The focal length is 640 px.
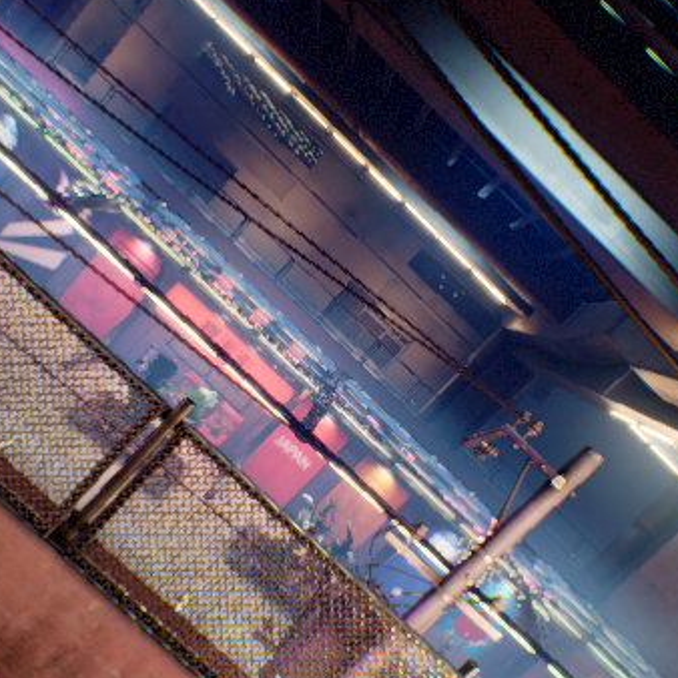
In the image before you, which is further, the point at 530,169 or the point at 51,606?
the point at 530,169

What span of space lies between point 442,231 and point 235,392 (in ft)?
40.8

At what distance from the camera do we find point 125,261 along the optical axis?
13350 mm

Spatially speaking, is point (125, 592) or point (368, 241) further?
point (368, 241)

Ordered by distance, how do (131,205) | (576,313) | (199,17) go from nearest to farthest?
(131,205), (576,313), (199,17)

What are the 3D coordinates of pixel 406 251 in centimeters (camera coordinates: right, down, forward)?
(479, -607, 4708)

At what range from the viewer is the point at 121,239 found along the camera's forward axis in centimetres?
2681

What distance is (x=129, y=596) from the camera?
3.89m

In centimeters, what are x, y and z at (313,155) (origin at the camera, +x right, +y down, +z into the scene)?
(-188, -1308, 4781)

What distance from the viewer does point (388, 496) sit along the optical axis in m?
27.3

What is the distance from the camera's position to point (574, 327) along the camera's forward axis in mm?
24191

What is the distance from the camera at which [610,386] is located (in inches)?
845

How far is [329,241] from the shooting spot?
47.2 meters

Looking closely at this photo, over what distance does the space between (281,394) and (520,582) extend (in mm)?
13355

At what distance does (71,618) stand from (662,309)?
567 inches

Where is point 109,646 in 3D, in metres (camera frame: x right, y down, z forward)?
(-1.49, 2.00, 3.96)

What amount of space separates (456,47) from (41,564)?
13.7 m

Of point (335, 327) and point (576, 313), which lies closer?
point (576, 313)

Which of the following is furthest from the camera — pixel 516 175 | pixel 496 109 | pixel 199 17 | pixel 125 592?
pixel 199 17

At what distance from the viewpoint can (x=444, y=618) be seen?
2764 cm

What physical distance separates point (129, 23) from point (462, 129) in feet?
147

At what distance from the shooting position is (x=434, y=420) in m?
36.5

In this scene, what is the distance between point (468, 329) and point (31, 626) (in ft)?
147
